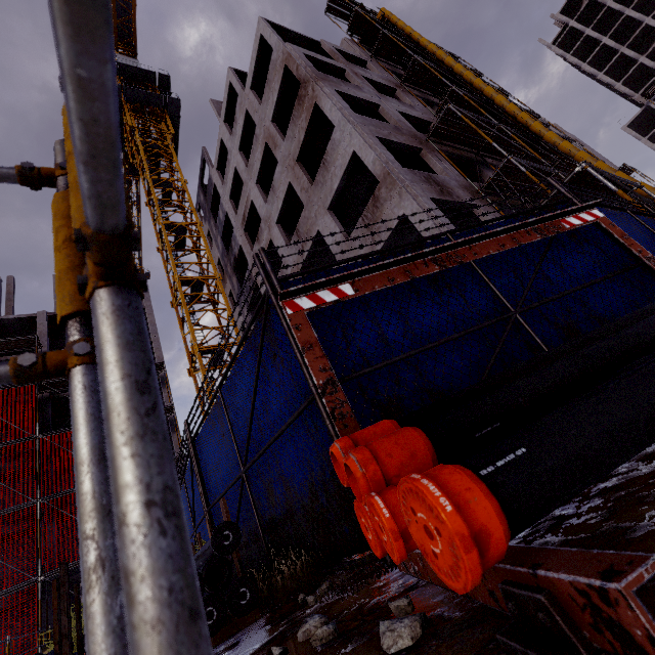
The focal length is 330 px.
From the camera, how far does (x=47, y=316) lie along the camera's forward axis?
28.1 m

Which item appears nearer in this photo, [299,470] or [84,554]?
[84,554]

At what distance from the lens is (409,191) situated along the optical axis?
37.5 ft

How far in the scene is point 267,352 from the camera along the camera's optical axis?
3266 mm

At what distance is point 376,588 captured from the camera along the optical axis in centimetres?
174

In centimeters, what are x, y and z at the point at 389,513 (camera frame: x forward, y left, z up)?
(129, -24, -73)

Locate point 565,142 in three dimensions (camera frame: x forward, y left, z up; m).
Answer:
(16.20, -11.77, 9.14)

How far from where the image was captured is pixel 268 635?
1902mm

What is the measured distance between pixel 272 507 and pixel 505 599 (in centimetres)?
307

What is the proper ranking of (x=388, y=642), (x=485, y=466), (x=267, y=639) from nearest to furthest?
(x=485, y=466) → (x=388, y=642) → (x=267, y=639)

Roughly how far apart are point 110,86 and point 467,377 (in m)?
2.92

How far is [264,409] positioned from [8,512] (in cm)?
2489

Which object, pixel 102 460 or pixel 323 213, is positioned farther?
pixel 323 213

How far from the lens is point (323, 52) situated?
21.2 metres

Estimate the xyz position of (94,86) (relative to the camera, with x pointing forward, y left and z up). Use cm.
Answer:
(23, 17, 17)

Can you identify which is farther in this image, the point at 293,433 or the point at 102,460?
the point at 293,433

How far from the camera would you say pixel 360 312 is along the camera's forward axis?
9.87ft

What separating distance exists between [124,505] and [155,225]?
2778cm

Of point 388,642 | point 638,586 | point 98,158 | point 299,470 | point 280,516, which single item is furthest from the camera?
point 280,516

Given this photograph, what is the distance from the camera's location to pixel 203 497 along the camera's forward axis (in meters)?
5.19

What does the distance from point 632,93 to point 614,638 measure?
3419 inches

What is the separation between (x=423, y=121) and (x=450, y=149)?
3.36 metres

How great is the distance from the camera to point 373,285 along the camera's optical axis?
272cm
